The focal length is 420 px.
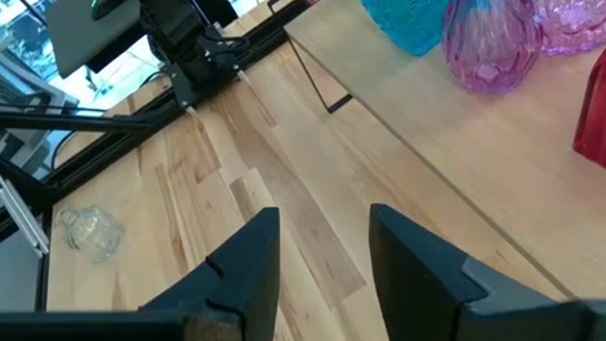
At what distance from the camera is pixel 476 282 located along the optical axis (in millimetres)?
68

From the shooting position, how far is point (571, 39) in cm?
27.3

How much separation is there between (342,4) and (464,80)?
0.203 meters

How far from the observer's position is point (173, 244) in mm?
550

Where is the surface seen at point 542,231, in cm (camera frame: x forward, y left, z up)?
(22.9, -12.7, -3.2)

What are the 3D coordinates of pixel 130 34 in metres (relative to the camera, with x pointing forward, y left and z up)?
(0.959, 0.409, 0.323)

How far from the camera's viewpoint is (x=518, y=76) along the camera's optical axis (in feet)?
0.907

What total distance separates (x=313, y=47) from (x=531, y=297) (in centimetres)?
38.5

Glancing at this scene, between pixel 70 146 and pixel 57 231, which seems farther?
pixel 70 146

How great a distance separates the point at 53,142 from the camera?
0.849 metres

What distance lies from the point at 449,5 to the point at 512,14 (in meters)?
0.038

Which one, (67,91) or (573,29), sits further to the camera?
(67,91)

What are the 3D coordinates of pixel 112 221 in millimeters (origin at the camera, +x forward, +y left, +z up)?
(628, 291, -77)

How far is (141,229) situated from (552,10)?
544 mm

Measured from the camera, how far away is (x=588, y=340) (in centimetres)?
4.0

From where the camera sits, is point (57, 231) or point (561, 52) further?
point (57, 231)

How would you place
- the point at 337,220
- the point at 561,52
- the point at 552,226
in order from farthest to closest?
the point at 337,220 → the point at 561,52 → the point at 552,226

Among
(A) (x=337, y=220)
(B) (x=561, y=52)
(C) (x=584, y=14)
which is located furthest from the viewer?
(A) (x=337, y=220)

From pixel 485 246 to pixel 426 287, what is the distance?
347 mm

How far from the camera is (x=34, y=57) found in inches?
112.79

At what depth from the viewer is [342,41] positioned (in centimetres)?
40.3

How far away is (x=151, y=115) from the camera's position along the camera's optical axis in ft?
2.371

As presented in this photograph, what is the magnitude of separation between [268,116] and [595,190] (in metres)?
0.454
